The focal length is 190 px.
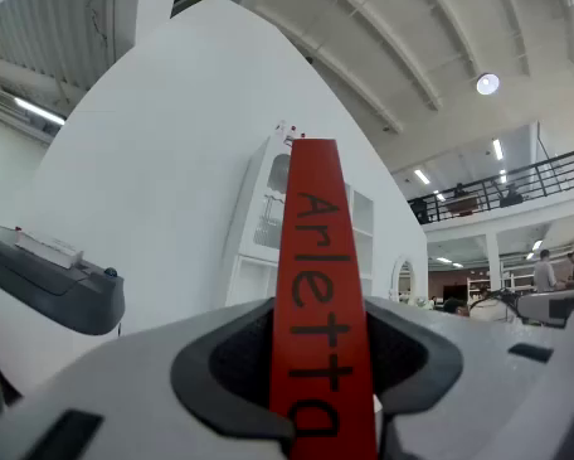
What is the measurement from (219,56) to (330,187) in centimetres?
158.1

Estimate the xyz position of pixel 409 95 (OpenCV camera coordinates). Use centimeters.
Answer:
(337.2, -377.5, 383.6)

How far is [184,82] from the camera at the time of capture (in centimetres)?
87.5

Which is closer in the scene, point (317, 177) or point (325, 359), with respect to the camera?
point (325, 359)

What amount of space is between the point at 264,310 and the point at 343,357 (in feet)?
0.149

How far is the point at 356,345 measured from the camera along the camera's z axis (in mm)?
82

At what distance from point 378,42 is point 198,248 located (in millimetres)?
5303

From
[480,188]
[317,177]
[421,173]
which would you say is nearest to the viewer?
[317,177]

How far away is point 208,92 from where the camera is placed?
96.7cm

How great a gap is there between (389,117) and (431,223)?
342.3cm

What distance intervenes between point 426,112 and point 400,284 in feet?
18.054

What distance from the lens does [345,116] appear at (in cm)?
187.9

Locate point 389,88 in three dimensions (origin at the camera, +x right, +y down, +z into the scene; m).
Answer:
(2.716, -3.845, 3.849)

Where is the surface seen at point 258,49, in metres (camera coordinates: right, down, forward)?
(-0.309, -1.558, 1.250)

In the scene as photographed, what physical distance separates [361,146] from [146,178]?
206.1 cm

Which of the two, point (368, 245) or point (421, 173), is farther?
point (421, 173)

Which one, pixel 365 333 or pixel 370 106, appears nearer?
pixel 365 333

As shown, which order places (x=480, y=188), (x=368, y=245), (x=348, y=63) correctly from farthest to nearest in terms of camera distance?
1. (x=480, y=188)
2. (x=348, y=63)
3. (x=368, y=245)

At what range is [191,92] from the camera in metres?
0.906

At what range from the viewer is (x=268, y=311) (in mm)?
100

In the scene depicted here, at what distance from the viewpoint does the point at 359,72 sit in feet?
11.894

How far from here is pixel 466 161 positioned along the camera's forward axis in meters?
4.075

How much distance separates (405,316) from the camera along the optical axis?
0.241 feet
